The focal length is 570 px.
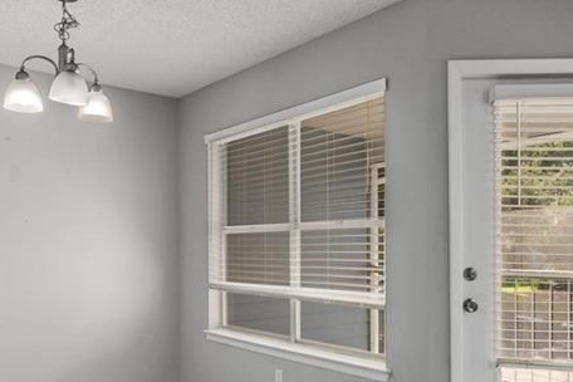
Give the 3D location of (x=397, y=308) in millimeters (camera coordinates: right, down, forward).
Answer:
(596, 629, 2966)

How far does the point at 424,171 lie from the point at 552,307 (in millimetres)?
919

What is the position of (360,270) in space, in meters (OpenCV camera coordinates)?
(0.44, 0.48, 3.34)

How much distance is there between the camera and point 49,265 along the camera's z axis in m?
4.22

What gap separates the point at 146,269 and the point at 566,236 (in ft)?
10.5

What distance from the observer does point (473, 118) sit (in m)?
2.85

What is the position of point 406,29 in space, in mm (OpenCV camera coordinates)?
(628, -819, 3020)

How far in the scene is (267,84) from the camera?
4.04m

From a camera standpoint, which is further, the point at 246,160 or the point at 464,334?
the point at 246,160

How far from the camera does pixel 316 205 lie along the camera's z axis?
12.1 ft

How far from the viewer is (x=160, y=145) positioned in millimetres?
4862

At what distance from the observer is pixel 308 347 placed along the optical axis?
3.64m

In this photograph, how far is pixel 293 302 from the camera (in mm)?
3818

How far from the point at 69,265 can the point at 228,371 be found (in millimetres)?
1399

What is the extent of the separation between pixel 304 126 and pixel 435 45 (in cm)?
113

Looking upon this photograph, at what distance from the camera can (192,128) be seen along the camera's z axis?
4802mm

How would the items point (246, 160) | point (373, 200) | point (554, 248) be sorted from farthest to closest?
point (246, 160) > point (373, 200) > point (554, 248)

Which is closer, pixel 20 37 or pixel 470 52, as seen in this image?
pixel 470 52

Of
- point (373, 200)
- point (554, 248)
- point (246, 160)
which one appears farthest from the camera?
point (246, 160)

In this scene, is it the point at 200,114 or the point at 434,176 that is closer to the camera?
the point at 434,176

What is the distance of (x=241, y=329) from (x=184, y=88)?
196 centimetres

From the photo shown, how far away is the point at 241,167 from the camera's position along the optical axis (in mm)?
4396

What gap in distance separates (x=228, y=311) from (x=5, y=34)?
237 cm
